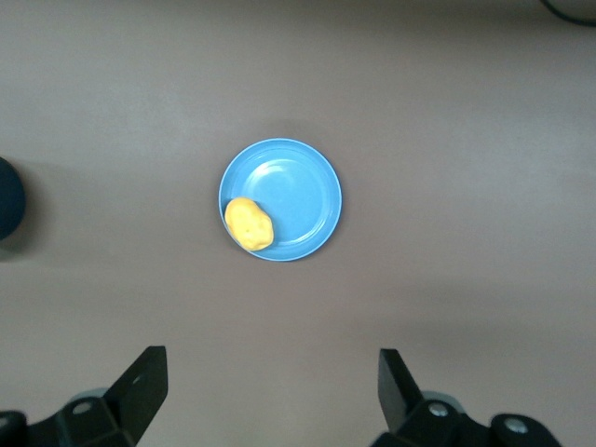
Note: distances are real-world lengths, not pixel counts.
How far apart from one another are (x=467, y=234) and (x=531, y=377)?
28.5 centimetres

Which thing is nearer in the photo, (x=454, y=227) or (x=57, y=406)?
(x=454, y=227)

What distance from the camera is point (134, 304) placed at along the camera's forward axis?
2.097 ft

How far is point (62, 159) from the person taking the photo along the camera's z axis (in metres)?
0.615

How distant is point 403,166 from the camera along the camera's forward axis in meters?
0.597

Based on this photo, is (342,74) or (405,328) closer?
(342,74)

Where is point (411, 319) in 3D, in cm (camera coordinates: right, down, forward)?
(19.3, 16.5, 62.5)

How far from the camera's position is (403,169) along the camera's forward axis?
59.8cm

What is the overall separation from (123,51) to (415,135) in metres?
0.502

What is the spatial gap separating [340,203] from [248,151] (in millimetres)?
170

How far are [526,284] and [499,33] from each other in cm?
41.6

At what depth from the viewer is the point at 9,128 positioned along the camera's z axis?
61.1 centimetres

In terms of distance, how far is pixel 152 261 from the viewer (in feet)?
2.065

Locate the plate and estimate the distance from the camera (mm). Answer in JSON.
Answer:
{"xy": [298, 190], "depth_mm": 599}

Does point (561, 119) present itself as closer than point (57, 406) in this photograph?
Yes

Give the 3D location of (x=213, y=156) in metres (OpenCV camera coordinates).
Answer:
(-0.146, -0.114, 0.606)

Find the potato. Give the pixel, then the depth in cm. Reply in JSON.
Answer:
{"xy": [250, 223], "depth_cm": 55.8}

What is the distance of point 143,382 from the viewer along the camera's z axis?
0.127 meters

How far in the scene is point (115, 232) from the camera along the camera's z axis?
62.6 centimetres
